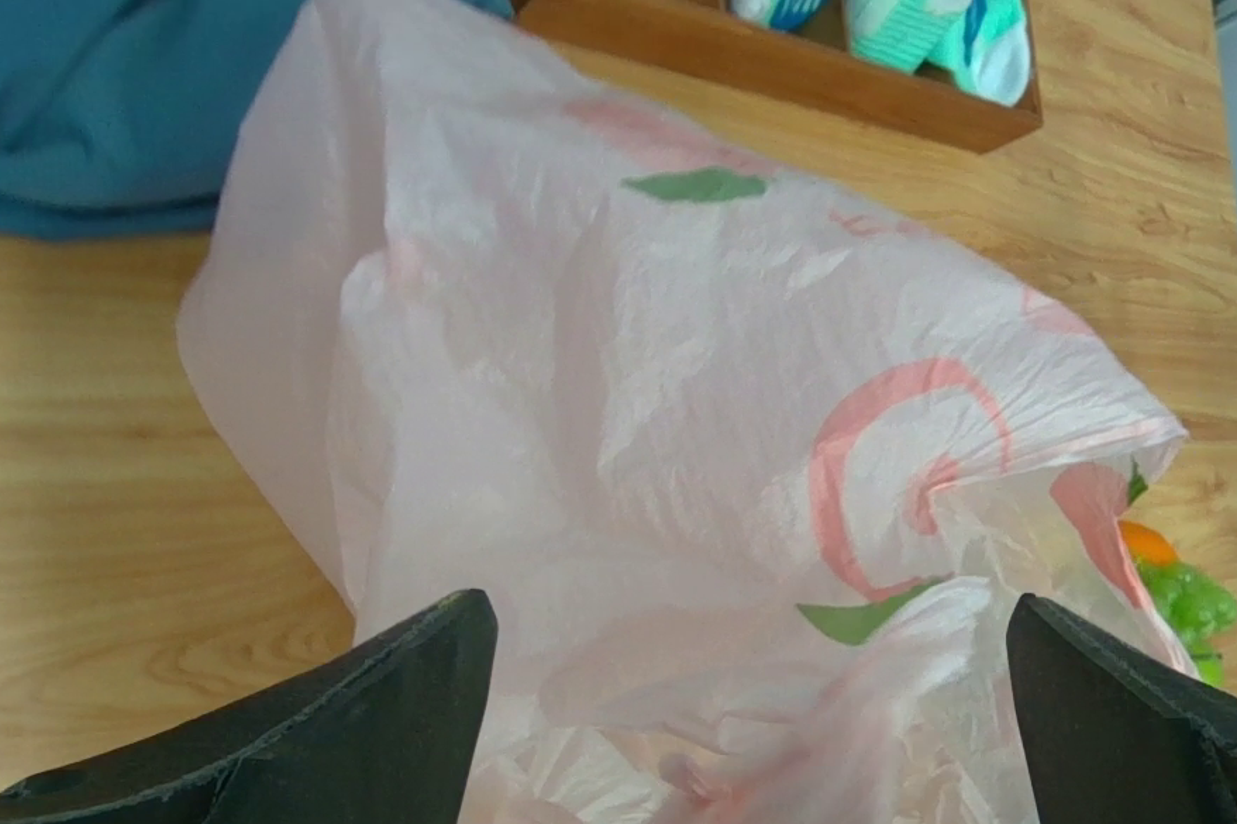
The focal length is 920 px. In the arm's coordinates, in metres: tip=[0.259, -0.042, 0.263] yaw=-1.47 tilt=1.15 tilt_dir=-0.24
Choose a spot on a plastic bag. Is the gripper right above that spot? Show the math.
Plastic bag: at (613, 385)
Going straight down, the gripper lands at: (533, 628)
Gap right in the picture ≈ 0.010 m
Gap up in the picture ≈ 0.057 m
Picture right, in the arm's axes = (cos(yaw), sin(yaw)) = (cos(-1.47), sin(-1.47)) = (0.101, -0.995)
Picture up, in the arm's axes = (-sin(yaw), cos(yaw)) = (0.995, 0.101)
Move = gap right × picture right + gap up × picture up = 0.010 × (0.101, -0.995) + 0.057 × (0.995, 0.101) = (0.058, -0.004) m
Goal = tip + move = (0.259, -0.042) + (0.058, -0.004) = (0.317, -0.046) m
Distance to move = √(0.058² + (-0.004)²) = 0.058 m
Lined up (within 0.02 m)? 0.058 ≥ 0.02, so no
